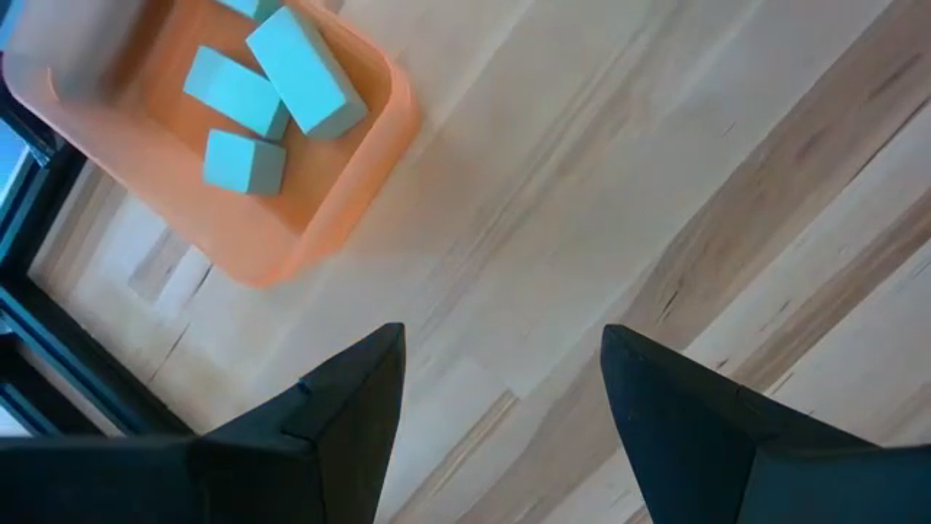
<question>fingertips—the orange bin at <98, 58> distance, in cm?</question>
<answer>approx. 31.0 cm</answer>
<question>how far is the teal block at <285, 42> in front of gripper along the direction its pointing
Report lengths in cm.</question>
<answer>approx. 16.9 cm</answer>
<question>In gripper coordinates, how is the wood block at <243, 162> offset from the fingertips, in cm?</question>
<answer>left: 13.3 cm / up: 2.2 cm / forward: 16.2 cm</answer>
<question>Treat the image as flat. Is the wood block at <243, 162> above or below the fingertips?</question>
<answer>above</answer>
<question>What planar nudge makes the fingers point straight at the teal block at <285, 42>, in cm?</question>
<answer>left: 10.5 cm / up: 8.1 cm</answer>
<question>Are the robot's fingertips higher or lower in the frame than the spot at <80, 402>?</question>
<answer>higher</answer>
